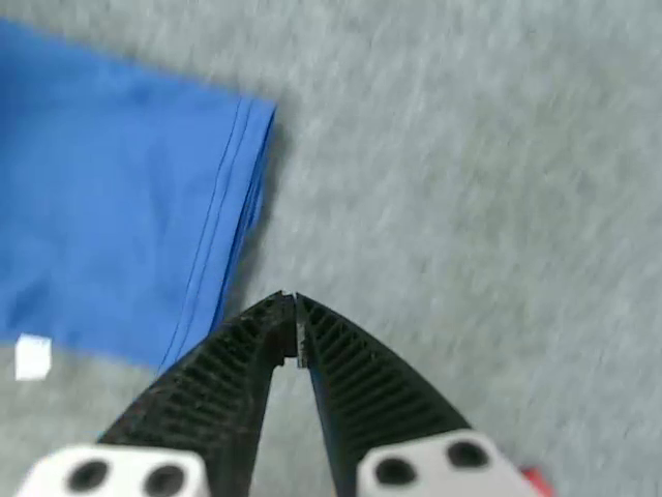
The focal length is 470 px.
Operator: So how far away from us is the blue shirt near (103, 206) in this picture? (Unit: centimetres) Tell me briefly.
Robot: Roughly 24.9 centimeters from the viewpoint.
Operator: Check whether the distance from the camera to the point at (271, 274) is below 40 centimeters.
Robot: Yes.
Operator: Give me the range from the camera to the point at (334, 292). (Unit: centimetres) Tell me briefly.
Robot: Its depth is about 28.0 centimeters.
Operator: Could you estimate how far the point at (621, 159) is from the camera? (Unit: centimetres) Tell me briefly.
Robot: Estimated at 29.5 centimeters.
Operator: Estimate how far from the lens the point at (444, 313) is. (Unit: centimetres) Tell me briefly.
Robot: Maybe 29.1 centimeters.
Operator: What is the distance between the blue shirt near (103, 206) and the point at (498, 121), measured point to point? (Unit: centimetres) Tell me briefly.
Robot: It comes to 22.9 centimeters.
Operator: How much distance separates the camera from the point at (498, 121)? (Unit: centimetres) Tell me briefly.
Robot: About 28.3 centimeters.
